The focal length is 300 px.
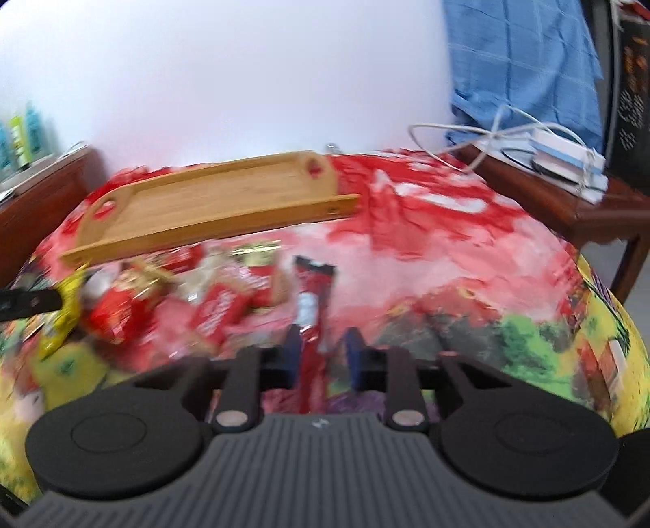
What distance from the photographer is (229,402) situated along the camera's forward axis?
6.2cm

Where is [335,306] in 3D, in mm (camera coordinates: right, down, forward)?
(11, 37, 233)

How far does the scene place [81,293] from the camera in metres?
0.23

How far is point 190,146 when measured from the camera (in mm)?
669

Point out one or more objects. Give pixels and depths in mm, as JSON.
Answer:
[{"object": "red bag", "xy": [118, 313], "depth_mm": 198}, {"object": "blue cloth", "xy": [520, 61], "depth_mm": 496}, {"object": "white power strip", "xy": [569, 159], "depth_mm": 331}, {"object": "side table", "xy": [569, 203], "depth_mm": 337}, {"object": "long red stick packet", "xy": [313, 301], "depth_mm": 216}]

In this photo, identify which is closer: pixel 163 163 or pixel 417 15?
pixel 417 15

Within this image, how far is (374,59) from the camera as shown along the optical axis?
23.07 inches

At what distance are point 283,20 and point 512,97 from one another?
56.4 cm

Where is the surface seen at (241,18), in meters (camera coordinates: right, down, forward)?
(-0.180, -0.542, 0.508)

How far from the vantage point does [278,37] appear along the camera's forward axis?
1.785 feet

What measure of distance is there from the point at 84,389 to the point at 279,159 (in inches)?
18.67

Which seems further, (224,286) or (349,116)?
(349,116)

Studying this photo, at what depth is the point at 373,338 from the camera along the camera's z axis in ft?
0.68

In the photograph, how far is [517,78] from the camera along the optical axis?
52.0 centimetres

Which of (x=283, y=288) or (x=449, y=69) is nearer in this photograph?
(x=283, y=288)

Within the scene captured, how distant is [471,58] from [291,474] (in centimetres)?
75.6

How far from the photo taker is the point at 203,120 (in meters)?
0.64

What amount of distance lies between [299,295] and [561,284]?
0.857ft
